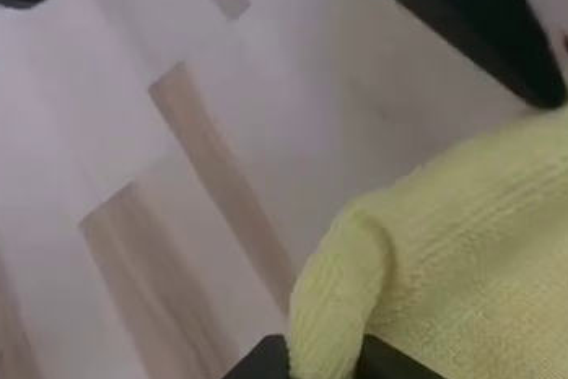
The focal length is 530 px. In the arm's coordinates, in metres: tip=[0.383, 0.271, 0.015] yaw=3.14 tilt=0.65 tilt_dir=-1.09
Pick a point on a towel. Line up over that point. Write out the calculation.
Towel: at (323, 350)
Spot straight below the gripper: (318, 351)
Error right in the image ~ 0.004 m
Error up in the image ~ -0.001 m
Image right, in the arm's axes = (cos(yaw), sin(yaw)) = (cos(3.14), sin(3.14)) = (-1.000, 0.002)
Image up, in the arm's axes = (-sin(yaw), cos(yaw)) = (-0.002, -1.000)
Move = error right * image right + error up * image up = 0.004 * (-1.000, 0.002) + (-0.001) * (-0.002, -1.000) = (-0.004, 0.001) m
New position = tip + move = (0.383, 0.271) + (-0.004, 0.001) = (0.379, 0.272) m
Length of the move = sqrt((-0.004)**2 + 0.001**2) = 0.004 m
Lined up to begin with (within 0.02 m)? 0.004 < 0.02, so yes
